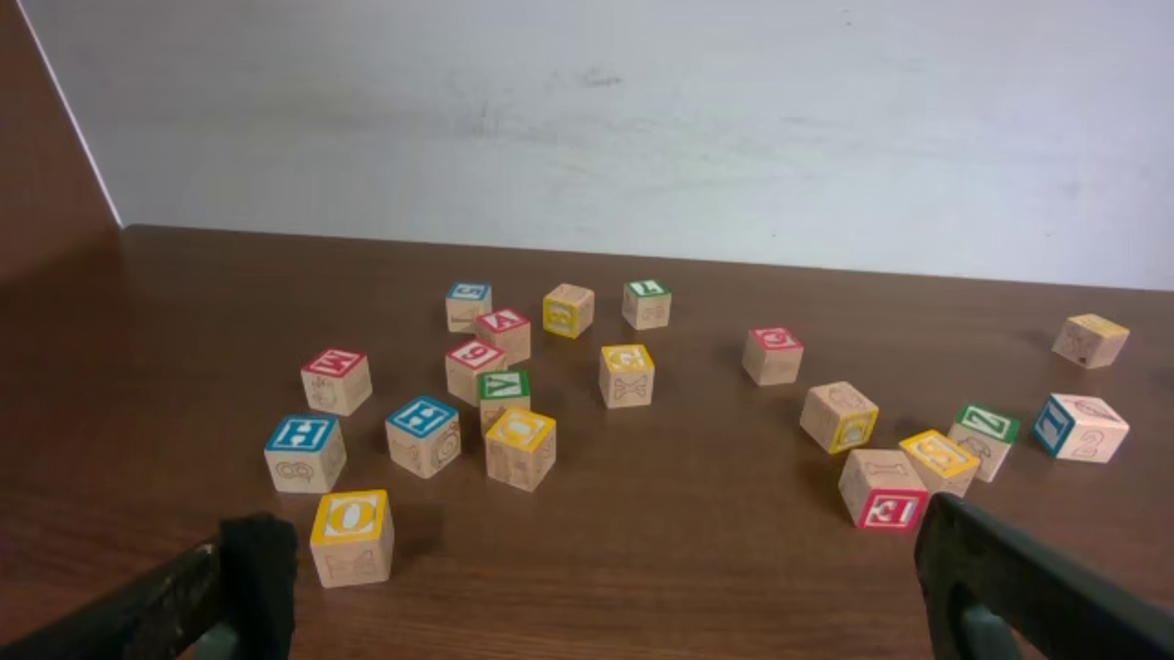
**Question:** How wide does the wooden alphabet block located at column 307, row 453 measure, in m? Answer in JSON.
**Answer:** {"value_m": 0.041}

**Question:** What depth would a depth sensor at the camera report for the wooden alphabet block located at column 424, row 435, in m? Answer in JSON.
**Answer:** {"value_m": 0.324}

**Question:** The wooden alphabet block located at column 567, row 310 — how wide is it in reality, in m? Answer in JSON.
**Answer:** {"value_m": 0.038}

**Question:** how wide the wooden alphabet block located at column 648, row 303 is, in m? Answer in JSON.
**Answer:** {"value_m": 0.039}

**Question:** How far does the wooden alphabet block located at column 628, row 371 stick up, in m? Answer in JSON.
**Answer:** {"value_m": 0.032}

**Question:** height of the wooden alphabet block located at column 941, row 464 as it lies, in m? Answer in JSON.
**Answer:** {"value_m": 0.031}

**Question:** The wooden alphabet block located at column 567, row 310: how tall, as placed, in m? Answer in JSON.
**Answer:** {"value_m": 0.033}

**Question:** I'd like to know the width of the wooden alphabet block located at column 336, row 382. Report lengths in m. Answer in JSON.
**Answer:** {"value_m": 0.040}

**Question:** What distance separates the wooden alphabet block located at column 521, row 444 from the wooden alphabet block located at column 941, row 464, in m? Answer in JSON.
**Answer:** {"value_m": 0.227}

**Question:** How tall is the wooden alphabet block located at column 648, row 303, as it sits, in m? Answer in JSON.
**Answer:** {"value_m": 0.032}

